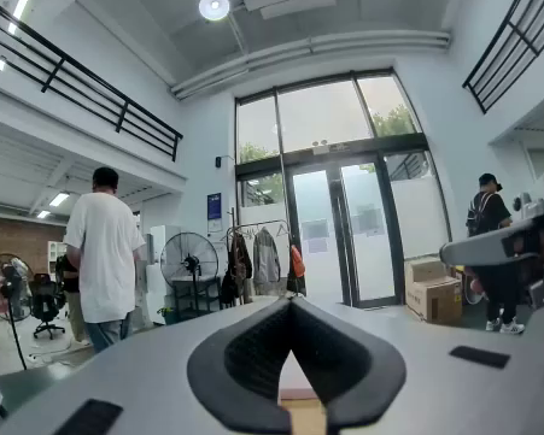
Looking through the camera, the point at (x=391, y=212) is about 2.46 m away.
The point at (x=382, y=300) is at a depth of 2.30 m.
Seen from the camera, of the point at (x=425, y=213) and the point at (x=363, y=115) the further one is the point at (x=363, y=115).
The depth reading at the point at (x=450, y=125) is 1.76 m.
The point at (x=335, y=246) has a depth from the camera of 2.66 m.
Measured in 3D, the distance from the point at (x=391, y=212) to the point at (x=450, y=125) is 1.65 m.
